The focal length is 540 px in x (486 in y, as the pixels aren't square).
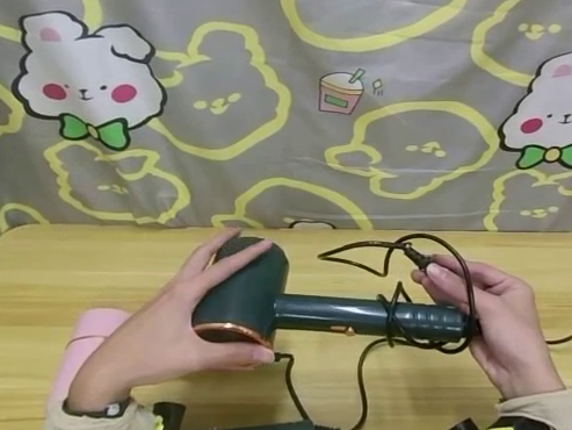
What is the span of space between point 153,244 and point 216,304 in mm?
354

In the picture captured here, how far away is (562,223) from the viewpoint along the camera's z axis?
0.780 m

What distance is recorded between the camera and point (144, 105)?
0.673 metres

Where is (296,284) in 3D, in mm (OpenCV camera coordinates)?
(14, 100, 734)

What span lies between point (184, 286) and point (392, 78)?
13.81 inches

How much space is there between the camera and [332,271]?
2.408 feet

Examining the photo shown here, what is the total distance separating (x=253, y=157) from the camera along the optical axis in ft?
2.382

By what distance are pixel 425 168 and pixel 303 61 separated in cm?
23.7

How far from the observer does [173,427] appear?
48.7 cm

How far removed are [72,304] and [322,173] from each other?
36.1 cm

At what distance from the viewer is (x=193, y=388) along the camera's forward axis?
620mm

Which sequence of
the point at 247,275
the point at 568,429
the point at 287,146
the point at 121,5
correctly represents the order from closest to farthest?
the point at 568,429 → the point at 247,275 → the point at 121,5 → the point at 287,146

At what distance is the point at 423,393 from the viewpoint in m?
0.615

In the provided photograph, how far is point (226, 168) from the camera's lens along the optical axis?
73.7 cm

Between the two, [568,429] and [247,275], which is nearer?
[568,429]

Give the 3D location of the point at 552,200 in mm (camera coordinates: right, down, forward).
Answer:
(391, -22, 759)

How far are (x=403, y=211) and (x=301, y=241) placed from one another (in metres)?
0.157

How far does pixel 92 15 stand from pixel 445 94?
0.417m

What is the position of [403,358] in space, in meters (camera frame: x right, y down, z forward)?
(0.137, 0.184, 0.643)

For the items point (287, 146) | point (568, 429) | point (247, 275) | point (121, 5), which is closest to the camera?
point (568, 429)

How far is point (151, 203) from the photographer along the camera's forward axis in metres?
0.769

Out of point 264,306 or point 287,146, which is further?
point 287,146
